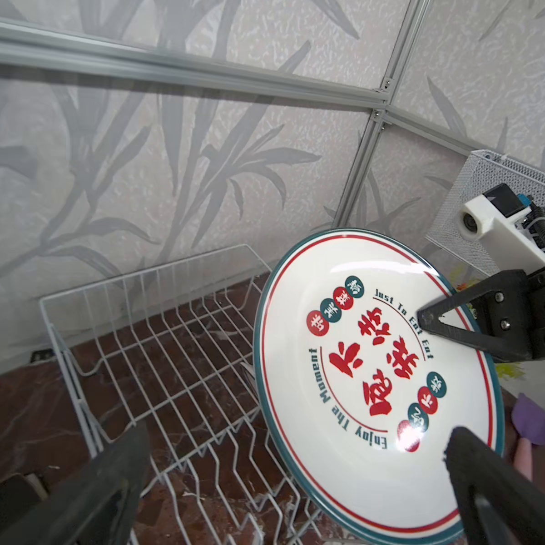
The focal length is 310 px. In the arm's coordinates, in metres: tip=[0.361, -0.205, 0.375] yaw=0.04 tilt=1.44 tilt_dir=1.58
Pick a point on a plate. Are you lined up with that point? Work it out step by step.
Plate: at (369, 388)
Where the gripper would land if lowered straight down: below the image
Gap right in the image ≈ 0.070 m
Gap up in the image ≈ 0.083 m
Image right, in the arm's axes = (cos(yaw), sin(yaw)) = (cos(0.04), sin(0.04)) = (0.999, 0.040)
Image up, in the arm's axes = (-sin(yaw), cos(yaw)) = (-0.040, 0.999)
Move = gap right * image right + gap up * image up = 0.070 * (0.999, 0.040) + 0.083 * (-0.040, 0.999) = (0.067, 0.086) m
Target = tip + move = (0.361, -0.205) + (0.067, 0.086) = (0.428, -0.119) m
Distance to move = sqrt(0.067^2 + 0.086^2) = 0.109 m
Lined up (within 0.02 m)? 0.109 >= 0.02, so no
